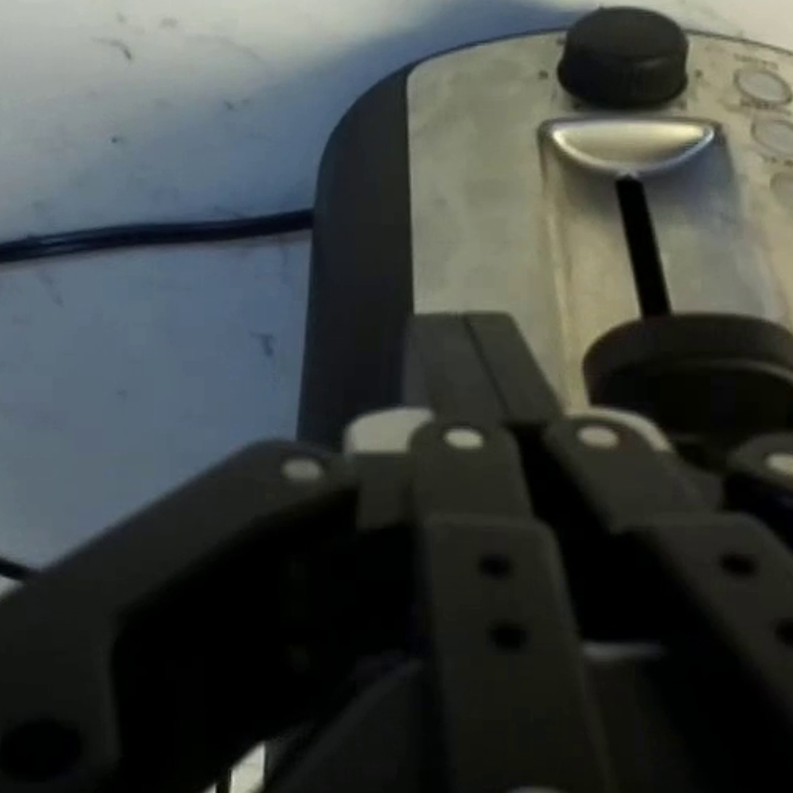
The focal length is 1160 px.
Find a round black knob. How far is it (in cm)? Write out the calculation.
Position in the image: (624, 45)
Opposite edges: (562, 57), (686, 57)
Apparent size = 686 - 562 = 124 px
Actual size ≈ 2.7 cm
Depth = focal length × actual size / apparent size = 1160 × 2.7 / 124 = 25.3 cm
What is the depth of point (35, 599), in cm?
10.1
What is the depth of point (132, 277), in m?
0.39
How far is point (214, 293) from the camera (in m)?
0.39
